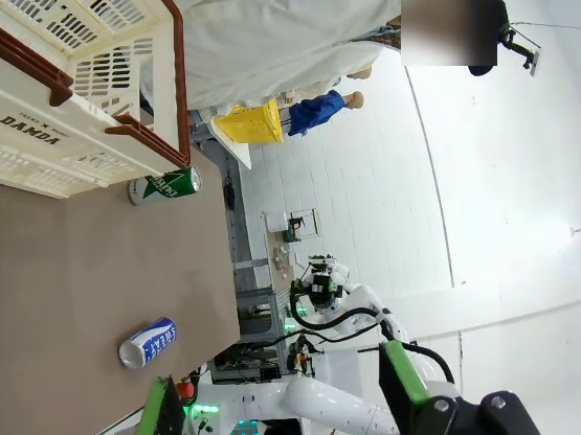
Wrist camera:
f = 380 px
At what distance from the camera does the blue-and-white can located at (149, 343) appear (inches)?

24.0

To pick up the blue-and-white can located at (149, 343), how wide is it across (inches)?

2.1

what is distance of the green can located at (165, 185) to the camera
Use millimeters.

666

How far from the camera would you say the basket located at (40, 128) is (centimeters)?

27.5

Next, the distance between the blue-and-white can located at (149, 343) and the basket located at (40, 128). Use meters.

0.422

